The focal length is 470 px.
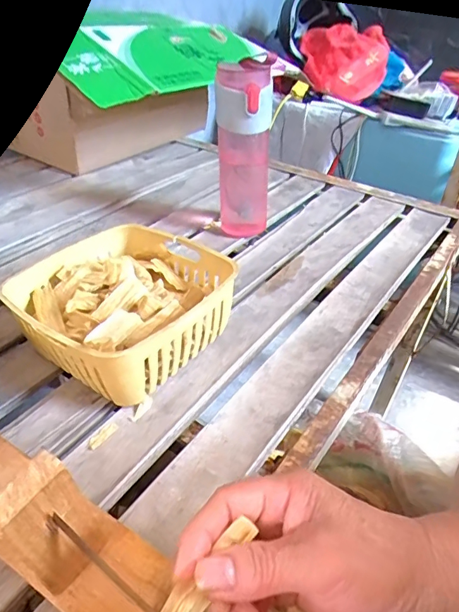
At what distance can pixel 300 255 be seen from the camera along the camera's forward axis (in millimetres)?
636

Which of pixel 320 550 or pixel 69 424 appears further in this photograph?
pixel 69 424

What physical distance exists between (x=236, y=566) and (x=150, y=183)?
27.36 inches

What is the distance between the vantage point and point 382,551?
215 mm

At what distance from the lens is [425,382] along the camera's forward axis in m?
1.018

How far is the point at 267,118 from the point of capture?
0.583 m

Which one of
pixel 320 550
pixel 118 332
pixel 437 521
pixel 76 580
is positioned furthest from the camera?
pixel 118 332

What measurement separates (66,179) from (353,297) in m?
0.540

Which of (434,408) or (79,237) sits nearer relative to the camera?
(79,237)

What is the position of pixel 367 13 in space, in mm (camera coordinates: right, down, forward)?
(357, -756, 1208)

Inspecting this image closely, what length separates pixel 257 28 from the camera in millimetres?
1403

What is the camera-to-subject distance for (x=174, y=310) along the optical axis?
444mm

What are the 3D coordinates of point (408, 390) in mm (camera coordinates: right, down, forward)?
(379, 179, 992)

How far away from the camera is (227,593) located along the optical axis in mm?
209

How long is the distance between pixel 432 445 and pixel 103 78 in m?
0.852

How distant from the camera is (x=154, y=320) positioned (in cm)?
43.4

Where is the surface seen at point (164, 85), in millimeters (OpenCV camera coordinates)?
(-97, -326, 691)

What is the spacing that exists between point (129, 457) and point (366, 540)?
0.225 metres

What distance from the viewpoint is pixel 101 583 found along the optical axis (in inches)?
11.67

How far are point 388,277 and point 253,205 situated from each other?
0.691ft

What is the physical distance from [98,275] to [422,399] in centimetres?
77.1

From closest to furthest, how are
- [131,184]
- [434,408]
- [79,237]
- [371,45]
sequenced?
[79,237]
[131,184]
[434,408]
[371,45]

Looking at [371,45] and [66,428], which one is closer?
[66,428]
